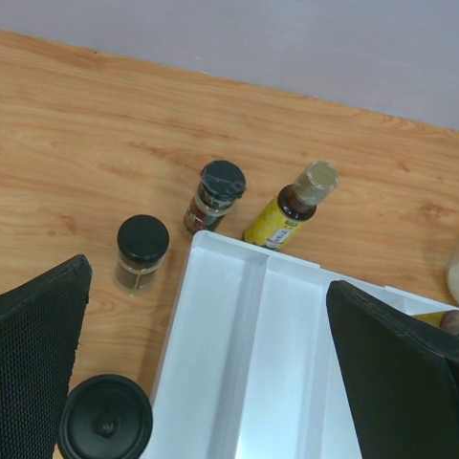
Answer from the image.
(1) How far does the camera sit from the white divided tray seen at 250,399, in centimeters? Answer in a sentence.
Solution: The estimated depth of the white divided tray seen at 250,399 from the camera is 39.4 cm.
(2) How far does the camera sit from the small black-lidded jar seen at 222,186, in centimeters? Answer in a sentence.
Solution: The estimated depth of the small black-lidded jar seen at 222,186 from the camera is 35.8 cm.
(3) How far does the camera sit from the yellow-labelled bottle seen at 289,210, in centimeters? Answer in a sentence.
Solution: The estimated depth of the yellow-labelled bottle seen at 289,210 from the camera is 36.4 cm.
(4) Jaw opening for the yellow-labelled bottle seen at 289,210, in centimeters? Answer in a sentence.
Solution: Width-wise, the yellow-labelled bottle seen at 289,210 comes in at 3.5 cm.
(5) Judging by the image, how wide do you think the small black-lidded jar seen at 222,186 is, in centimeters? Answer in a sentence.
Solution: The real width of the small black-lidded jar seen at 222,186 is roughly 3.5 cm.
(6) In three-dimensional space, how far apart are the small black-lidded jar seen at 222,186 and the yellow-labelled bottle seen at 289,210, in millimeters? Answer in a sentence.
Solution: The Euclidean distance from the small black-lidded jar seen at 222,186 to the yellow-labelled bottle seen at 289,210 measures 63 mm.
